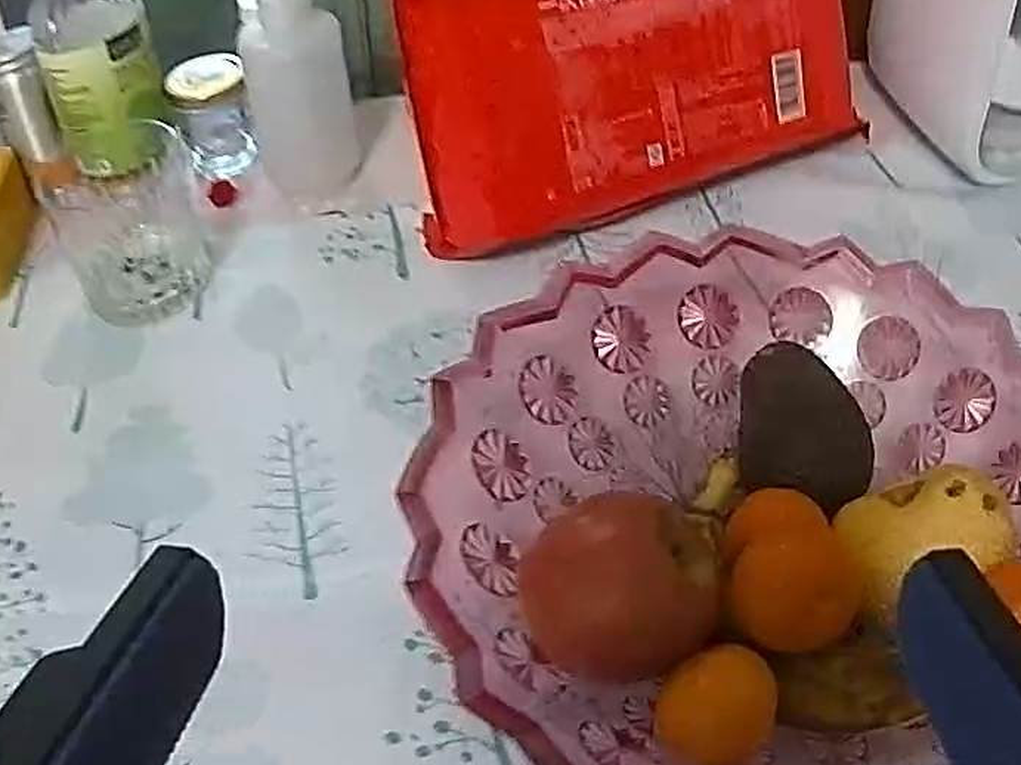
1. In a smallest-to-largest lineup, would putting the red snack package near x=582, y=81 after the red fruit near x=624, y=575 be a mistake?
no
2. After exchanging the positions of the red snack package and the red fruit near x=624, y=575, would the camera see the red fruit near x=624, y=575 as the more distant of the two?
yes
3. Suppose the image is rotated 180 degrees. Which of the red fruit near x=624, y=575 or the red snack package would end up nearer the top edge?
the red fruit
